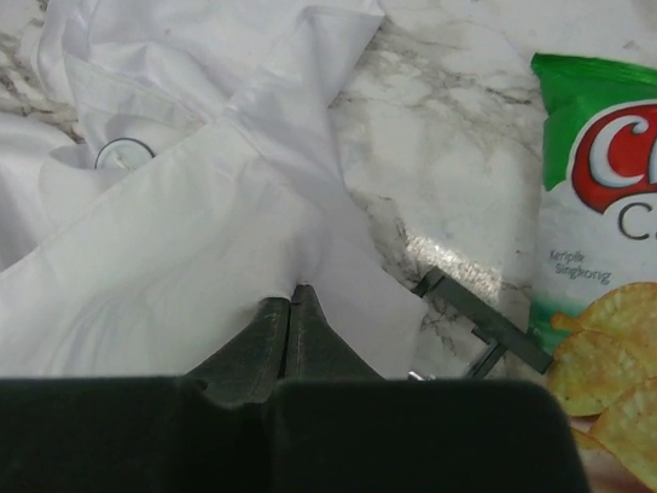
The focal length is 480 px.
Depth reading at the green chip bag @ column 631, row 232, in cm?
about 23 cm

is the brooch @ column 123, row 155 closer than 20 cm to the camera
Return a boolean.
false

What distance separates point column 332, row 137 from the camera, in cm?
about 31 cm

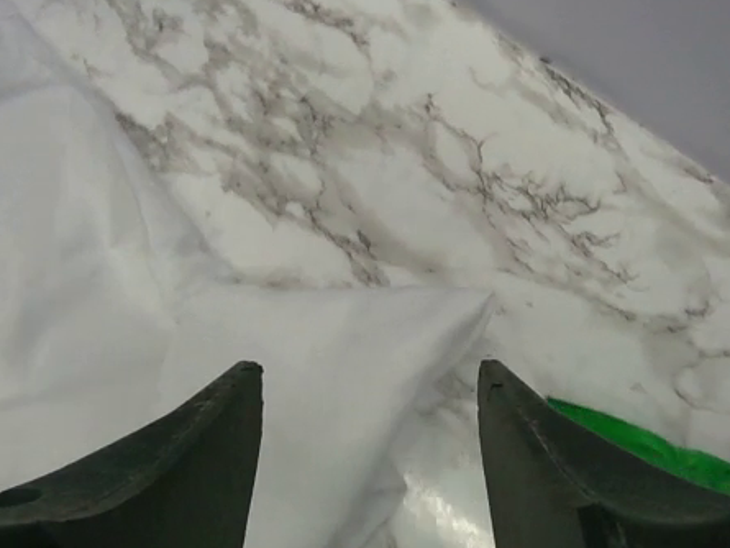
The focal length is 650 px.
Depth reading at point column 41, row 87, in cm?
about 47 cm

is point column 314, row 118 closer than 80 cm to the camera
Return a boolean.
true

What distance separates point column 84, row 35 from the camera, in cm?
about 49 cm

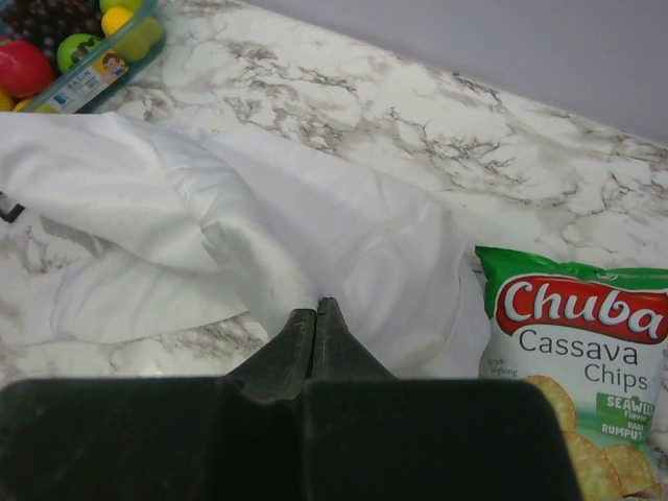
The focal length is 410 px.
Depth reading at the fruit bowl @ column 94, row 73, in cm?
about 61 cm

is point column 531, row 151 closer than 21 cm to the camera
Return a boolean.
false

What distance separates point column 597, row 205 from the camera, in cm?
about 46 cm

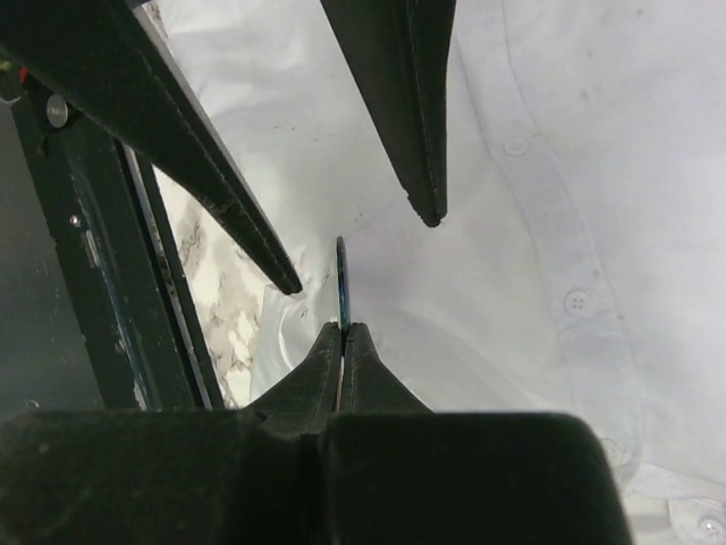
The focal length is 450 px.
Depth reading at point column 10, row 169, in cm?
about 46 cm

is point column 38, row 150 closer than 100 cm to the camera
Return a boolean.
true

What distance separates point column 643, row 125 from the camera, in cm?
about 22 cm

